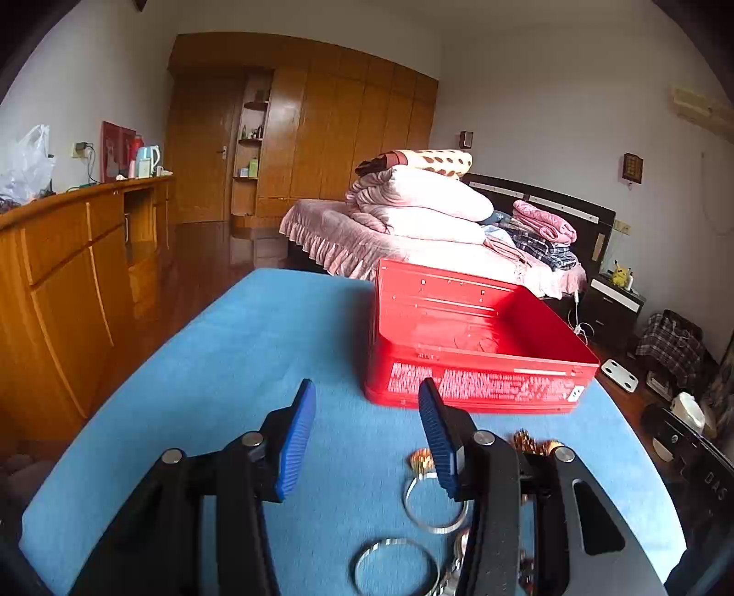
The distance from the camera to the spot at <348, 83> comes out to 266.6 centimeters.
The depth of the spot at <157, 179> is 113.1 centimeters.
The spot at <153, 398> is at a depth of 18.9 centimeters.
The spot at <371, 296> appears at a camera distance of 44.8 centimeters.
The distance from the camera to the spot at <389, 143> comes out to 332.2 centimeters.
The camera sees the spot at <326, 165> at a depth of 313.5 centimeters.
